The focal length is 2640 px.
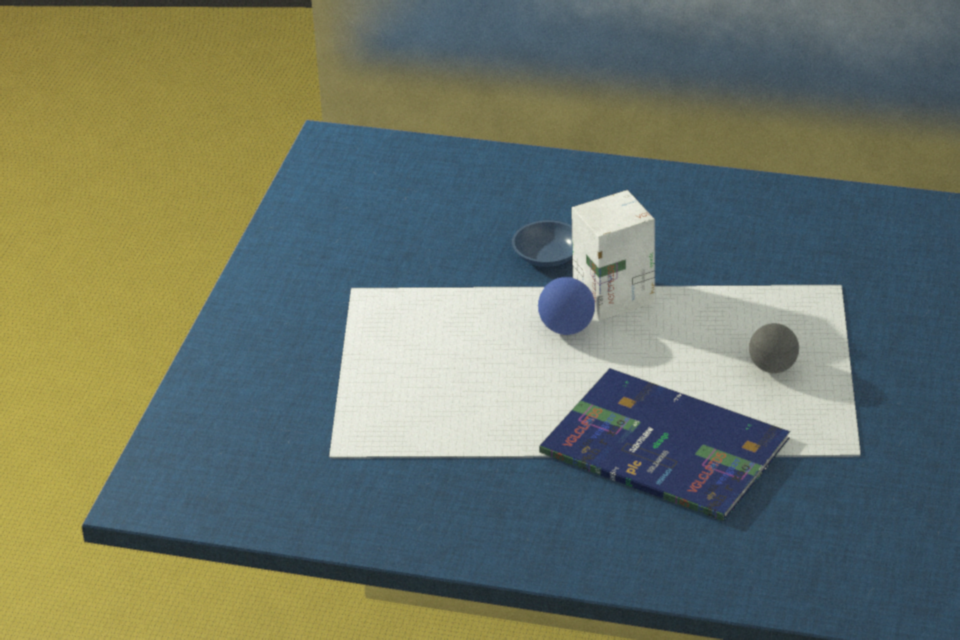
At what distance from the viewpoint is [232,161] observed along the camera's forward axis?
5.060 m

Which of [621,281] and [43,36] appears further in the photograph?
[43,36]

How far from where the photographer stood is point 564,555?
276.5cm

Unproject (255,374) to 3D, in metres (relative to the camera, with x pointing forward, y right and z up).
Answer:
(3.025, -0.257, -0.062)

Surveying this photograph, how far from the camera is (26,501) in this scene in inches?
169.36

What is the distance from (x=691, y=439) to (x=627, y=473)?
9.0cm

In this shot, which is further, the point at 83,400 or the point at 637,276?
the point at 83,400

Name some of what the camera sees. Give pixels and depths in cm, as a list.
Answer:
- ball (774,348): 294.8 cm
- bowl (544,243): 319.8 cm

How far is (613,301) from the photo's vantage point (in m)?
3.066

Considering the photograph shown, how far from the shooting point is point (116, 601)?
13.475ft

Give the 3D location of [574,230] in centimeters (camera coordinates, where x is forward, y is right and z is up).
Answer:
(306.1, 11.0, 10.4)

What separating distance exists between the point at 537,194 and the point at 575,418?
45.4 centimetres

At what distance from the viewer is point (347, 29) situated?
3449mm

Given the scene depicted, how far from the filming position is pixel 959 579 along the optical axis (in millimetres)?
2713

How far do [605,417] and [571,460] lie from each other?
0.077m

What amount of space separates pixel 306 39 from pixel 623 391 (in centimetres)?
258.5

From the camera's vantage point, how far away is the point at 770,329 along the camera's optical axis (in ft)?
9.705

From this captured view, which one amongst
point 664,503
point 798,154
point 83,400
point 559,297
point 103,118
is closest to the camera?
point 664,503
